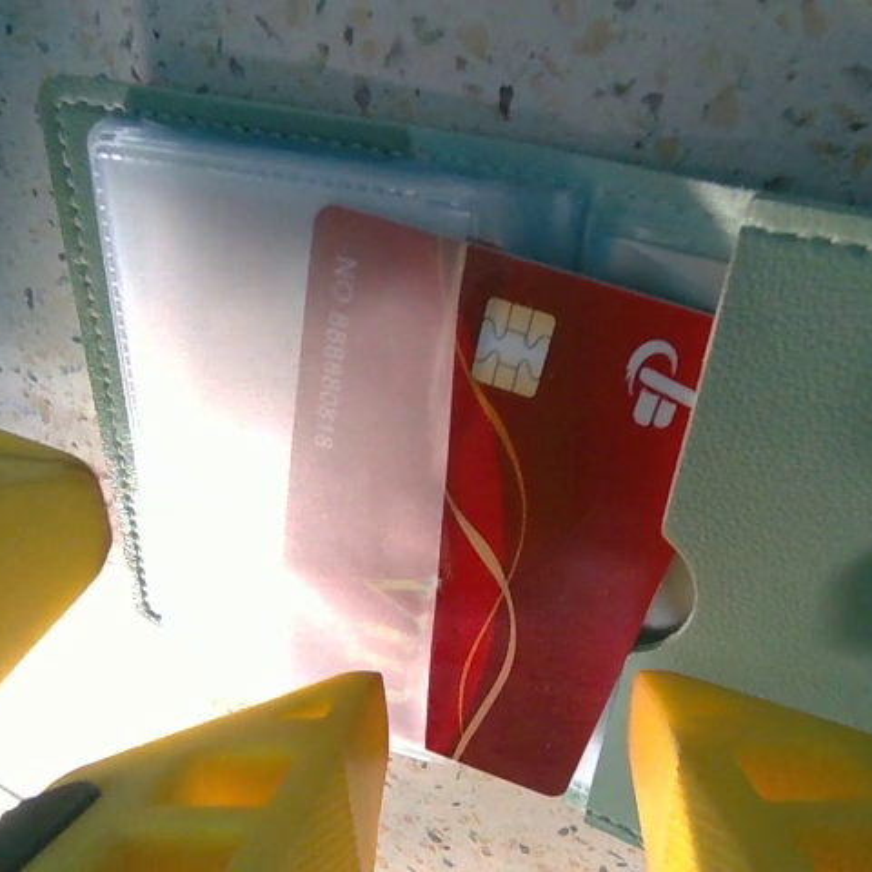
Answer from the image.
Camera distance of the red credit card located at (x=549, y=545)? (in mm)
Around 96 millimeters.
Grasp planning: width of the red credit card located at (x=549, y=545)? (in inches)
Around 1.2 inches.
